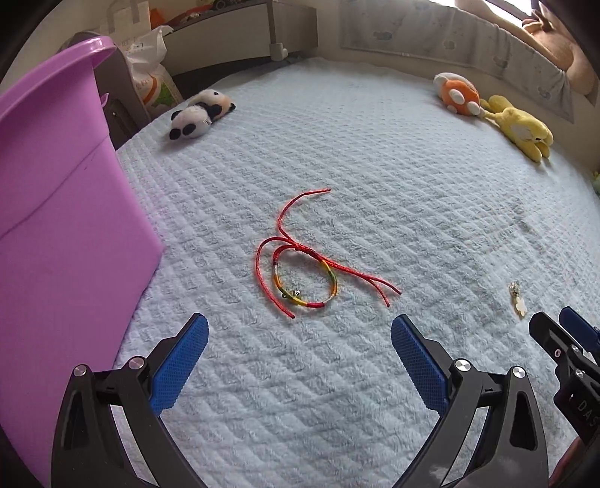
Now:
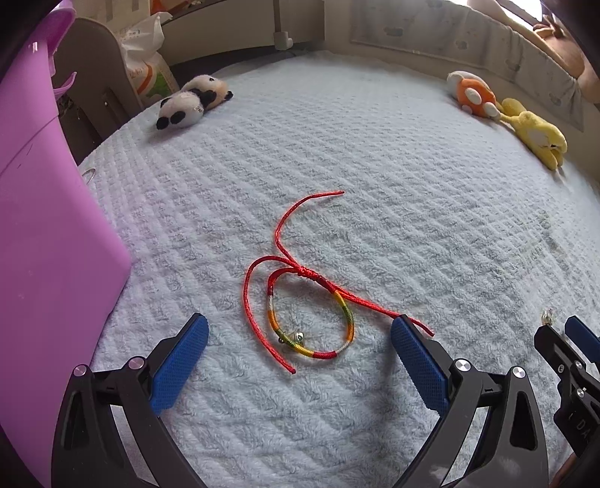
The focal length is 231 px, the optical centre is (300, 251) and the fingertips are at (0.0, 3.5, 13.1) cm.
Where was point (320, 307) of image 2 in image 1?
[312, 273]
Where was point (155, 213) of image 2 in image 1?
[179, 210]
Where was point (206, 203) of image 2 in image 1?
[222, 201]
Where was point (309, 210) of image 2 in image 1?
[303, 204]
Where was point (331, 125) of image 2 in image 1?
[321, 134]
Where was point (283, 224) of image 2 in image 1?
[284, 215]
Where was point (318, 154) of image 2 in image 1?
[310, 160]
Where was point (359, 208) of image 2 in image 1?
[342, 201]
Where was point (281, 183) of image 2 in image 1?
[281, 184]
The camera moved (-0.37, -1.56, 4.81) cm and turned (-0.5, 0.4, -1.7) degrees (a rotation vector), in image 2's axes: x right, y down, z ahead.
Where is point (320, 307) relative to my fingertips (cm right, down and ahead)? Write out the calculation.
Match in image 1: (312, 273)
Lens distortion: small
With the camera's turn undone = (312, 273) rotated by (0.5, -0.4, 1.7) degrees = (310, 271)
Disparity in y = 271 - 307 = -36 px
Pixels from centre = 271 - 251 = 20 px
Depth = (focal length * move down - pixels from centre * move ahead) / disparity = (231 * (-1.56) - 20 * 4.81) / (-36) = (-360.36 - 96.2) / (-36) = -456.56 / (-36) = 12.7 cm
Right of the camera: about 1.2 cm
Down from the camera: about 3.2 cm
From the fingertips = (right, down, depth) - fingertips = (1.2, 3.2, 12.7) - (0.0, 3.5, 13.1) = (1.2, -0.3, -0.4) cm
Between the fingers? yes
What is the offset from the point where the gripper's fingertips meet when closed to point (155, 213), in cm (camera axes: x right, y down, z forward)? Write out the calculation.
Match in image 1: (179, 210)
Lens distortion: too large to triangulate
Depth: about 16.6 cm
Right of the camera: about -12.3 cm
Down from the camera: about -3.2 cm
From the fingertips = (right, down, depth) - fingertips = (-12.3, -3.2, 16.6) - (0.0, 3.5, 13.1) = (-12.3, -6.7, 3.5) cm
Between the fingers? no
